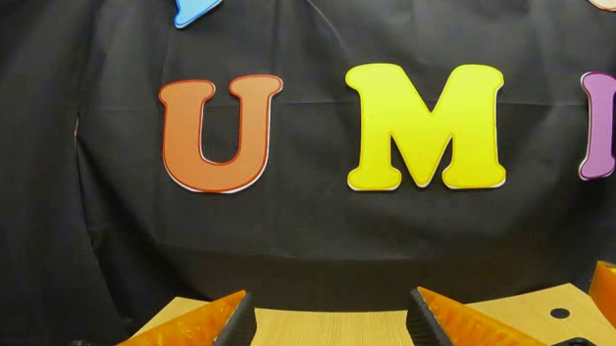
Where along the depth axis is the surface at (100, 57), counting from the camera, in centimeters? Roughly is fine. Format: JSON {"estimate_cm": 70}
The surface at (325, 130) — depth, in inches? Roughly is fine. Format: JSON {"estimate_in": 26}
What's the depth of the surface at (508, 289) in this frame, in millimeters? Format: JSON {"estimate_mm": 636}
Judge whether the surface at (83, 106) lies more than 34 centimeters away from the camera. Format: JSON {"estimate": true}
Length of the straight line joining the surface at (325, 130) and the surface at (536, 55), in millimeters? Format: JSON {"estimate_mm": 579}
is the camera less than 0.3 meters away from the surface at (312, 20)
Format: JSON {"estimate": false}
